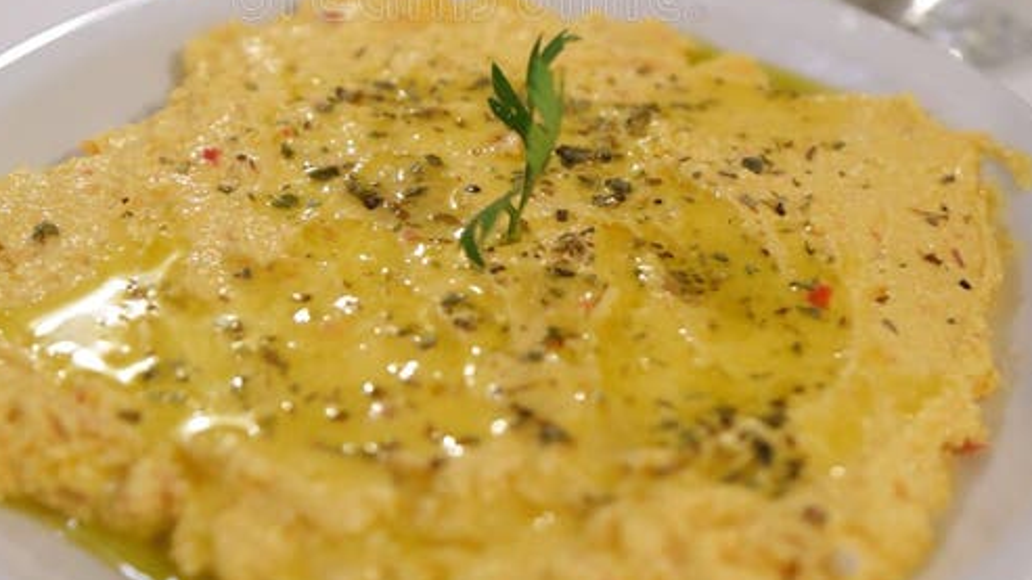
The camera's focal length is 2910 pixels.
Question: Find the real distance, not the image one, between the food on plate at 492,340 and the green herb garnish at 530,135. [centimeters] Return JSON.
Answer: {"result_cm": 3.7}

Question: If I'm looking through this camera, how far away is the green herb garnish at 530,135? [centimeters] Return JSON.
Answer: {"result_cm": 42.3}

